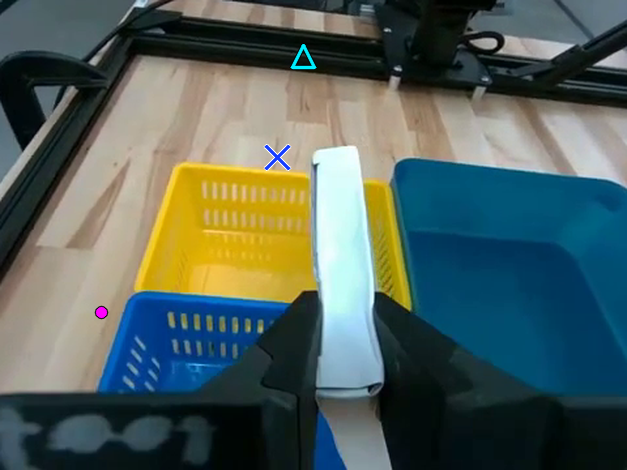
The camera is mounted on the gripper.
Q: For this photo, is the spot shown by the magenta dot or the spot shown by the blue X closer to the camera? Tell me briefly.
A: Should be the spot shown by the magenta dot.
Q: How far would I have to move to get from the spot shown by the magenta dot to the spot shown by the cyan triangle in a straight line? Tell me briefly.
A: Somewhere around 39.6 cm.
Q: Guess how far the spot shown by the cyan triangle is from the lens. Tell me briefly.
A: About 53.5 cm from the camera.
